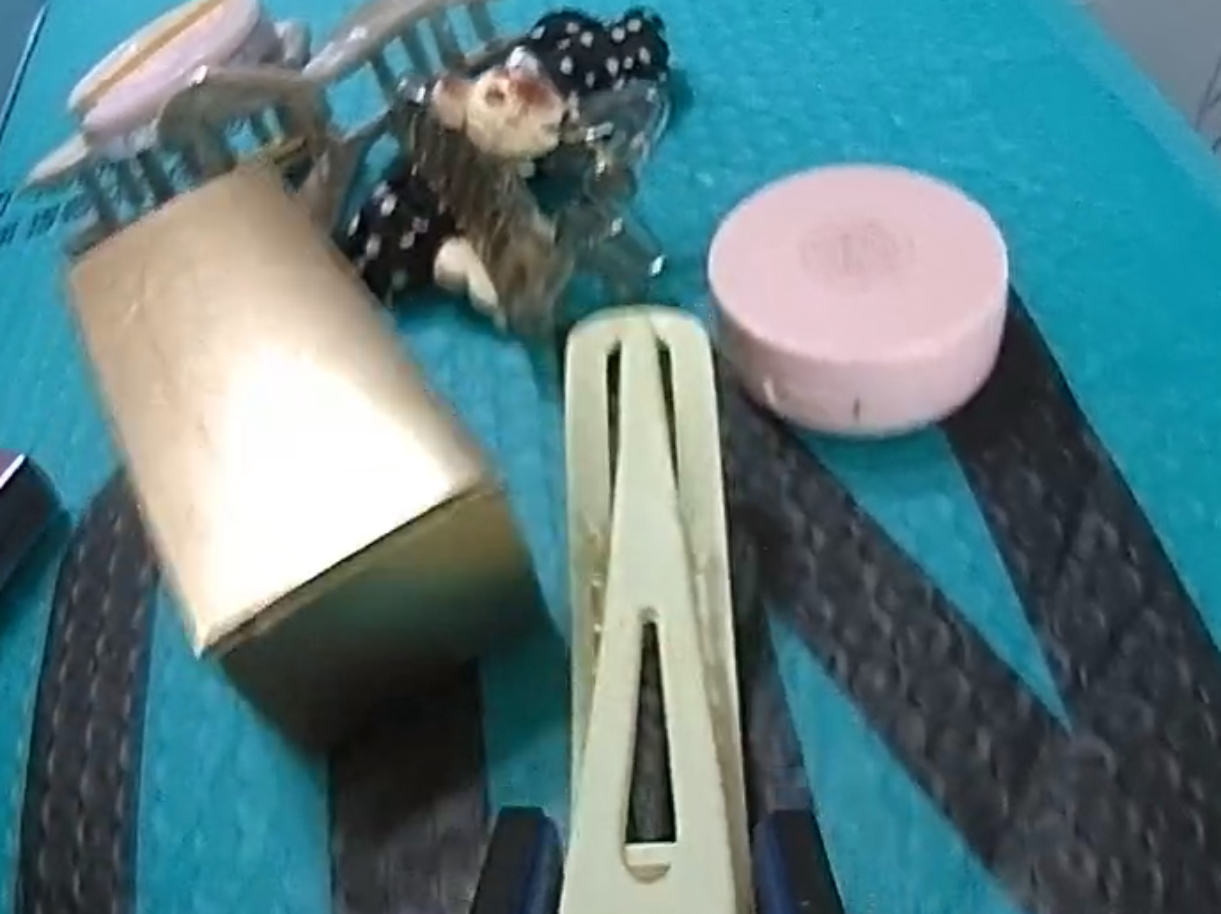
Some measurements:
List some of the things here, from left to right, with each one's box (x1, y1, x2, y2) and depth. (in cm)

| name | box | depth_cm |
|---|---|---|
| gold box | [67, 167, 546, 749] | 13.4 |
| black polka dot scrunchie | [340, 167, 454, 303] | 20.5 |
| black polka dot scrunchie | [521, 9, 670, 99] | 22.4 |
| pink round container | [707, 165, 1008, 438] | 16.7 |

